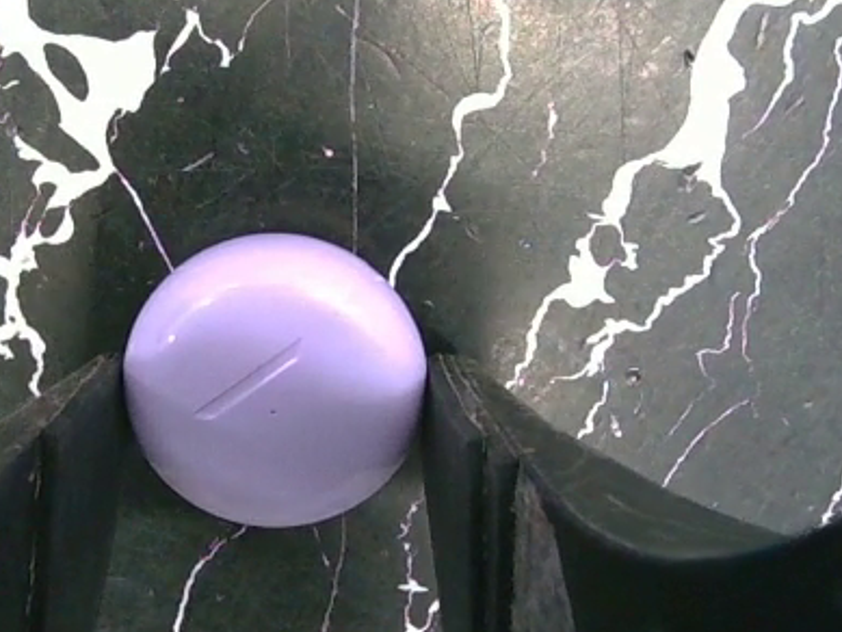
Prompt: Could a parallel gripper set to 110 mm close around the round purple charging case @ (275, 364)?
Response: Yes.

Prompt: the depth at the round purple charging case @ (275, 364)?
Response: About 5.1 in.

